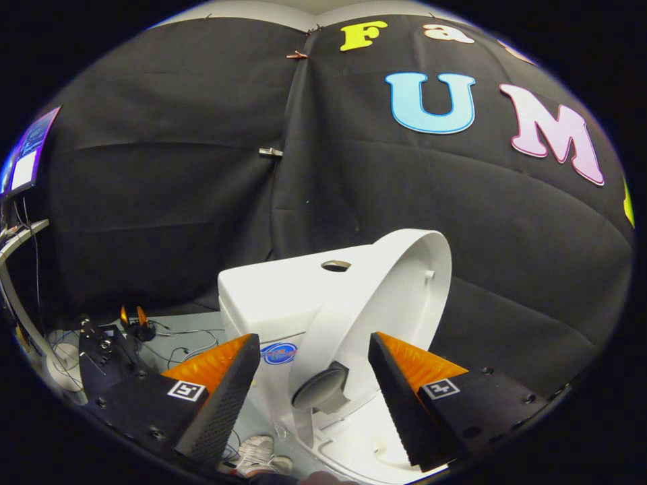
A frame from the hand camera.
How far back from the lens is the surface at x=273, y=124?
79.9 centimetres
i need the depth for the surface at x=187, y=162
66.8 centimetres
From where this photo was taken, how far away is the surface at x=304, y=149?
87.0 centimetres
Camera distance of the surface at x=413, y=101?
53.5 centimetres
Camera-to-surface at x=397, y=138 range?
61.3 centimetres
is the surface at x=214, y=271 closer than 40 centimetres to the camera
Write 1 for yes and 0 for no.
0
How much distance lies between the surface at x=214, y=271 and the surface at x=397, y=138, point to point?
94.2 centimetres
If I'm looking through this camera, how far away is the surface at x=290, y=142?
85.8 centimetres
